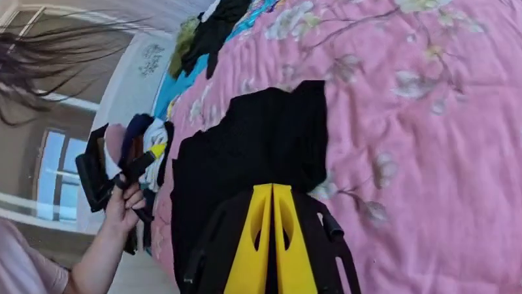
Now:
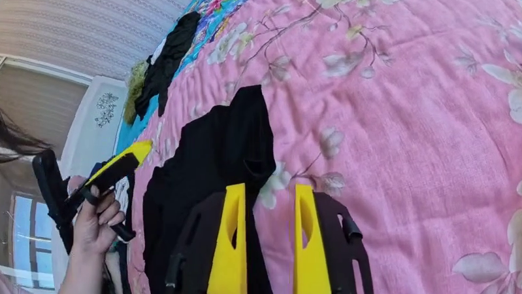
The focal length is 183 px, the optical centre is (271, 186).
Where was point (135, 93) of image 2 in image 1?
[183, 48]
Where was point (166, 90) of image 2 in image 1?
[216, 52]
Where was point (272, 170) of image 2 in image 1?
[322, 179]
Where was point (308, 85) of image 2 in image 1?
[373, 97]
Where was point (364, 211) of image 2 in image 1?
[394, 248]
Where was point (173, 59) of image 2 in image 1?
[226, 21]
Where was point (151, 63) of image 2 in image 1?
[202, 20]
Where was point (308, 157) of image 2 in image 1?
[358, 177]
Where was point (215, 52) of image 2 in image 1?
[275, 26]
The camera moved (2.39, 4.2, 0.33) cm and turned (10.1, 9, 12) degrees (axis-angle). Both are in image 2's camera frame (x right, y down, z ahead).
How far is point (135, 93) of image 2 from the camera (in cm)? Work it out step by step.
Same point in image 1: (183, 48)
Lens distortion: too large to triangulate
Estimated depth ≈ 95.5 cm
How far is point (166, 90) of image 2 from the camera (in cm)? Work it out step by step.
Same point in image 1: (216, 52)
Lens distortion: too large to triangulate
Estimated depth ≈ 59.5 cm
